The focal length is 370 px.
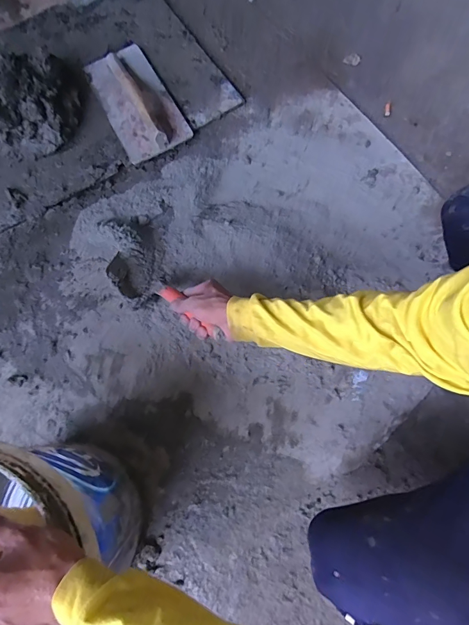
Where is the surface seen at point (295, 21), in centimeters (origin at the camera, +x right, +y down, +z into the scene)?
(14.8, -70.3, 90.0)

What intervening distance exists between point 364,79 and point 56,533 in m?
1.03

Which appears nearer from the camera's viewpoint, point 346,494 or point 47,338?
point 346,494

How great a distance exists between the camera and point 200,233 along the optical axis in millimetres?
731

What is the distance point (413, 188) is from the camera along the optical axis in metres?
0.79

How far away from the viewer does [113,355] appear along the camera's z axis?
712mm

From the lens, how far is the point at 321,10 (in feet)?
2.93

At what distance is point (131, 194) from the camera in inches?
31.37

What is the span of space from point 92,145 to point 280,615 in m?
0.97

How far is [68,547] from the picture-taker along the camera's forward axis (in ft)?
1.09

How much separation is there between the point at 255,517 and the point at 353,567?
233mm

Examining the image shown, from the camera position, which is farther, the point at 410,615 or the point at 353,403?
the point at 353,403

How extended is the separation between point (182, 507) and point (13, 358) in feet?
1.40

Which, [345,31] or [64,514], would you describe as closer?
[64,514]

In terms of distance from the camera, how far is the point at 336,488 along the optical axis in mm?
639

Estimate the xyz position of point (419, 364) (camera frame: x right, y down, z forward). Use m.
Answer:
(0.191, 0.054, 0.384)

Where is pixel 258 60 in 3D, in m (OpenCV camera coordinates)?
(0.058, -0.610, 0.901)

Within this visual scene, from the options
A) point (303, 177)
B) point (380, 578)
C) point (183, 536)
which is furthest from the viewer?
point (303, 177)

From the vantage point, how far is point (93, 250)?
770mm

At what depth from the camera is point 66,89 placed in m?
0.83

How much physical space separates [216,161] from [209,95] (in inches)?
6.71

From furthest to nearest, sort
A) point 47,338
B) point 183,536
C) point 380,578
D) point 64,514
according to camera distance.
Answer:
point 47,338 > point 183,536 > point 380,578 > point 64,514

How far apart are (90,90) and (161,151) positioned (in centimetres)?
24.8
